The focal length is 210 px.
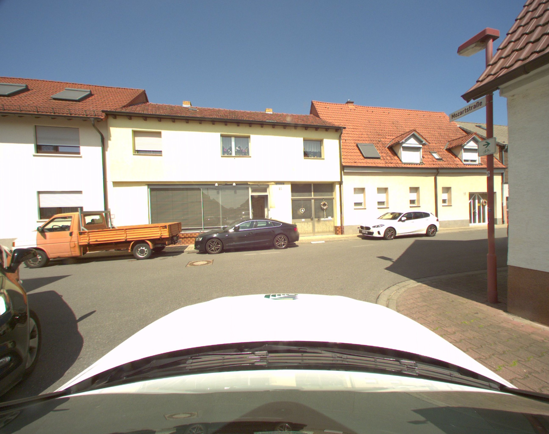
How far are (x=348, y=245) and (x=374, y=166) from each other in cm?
643

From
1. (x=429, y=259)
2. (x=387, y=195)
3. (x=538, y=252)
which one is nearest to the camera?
(x=538, y=252)

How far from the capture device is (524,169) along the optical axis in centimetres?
280

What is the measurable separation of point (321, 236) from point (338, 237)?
3.58ft

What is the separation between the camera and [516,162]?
2883 mm

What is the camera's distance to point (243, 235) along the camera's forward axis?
869 cm

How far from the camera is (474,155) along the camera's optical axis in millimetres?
3514

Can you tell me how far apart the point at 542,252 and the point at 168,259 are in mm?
9007

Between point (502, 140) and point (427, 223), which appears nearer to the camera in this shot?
point (502, 140)

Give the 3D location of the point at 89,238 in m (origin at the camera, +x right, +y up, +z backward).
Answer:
(-6.81, -0.80, -7.41)

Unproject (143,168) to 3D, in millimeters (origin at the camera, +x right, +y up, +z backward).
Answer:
(-6776, 2331, -10295)

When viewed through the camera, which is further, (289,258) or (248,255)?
(248,255)

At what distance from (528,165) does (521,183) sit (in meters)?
0.23

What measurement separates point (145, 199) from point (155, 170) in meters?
1.57

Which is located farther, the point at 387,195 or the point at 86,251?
the point at 387,195

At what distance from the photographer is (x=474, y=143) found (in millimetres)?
3515

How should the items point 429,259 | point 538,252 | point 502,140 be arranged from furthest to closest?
1. point 429,259
2. point 502,140
3. point 538,252

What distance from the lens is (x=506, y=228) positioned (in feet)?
9.85

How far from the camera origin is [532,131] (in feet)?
8.94

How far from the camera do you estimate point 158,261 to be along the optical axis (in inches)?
285

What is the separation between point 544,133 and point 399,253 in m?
4.99

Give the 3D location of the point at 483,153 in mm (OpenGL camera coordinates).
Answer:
(3382, 1013, -3380)

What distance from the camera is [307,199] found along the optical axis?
41.6ft
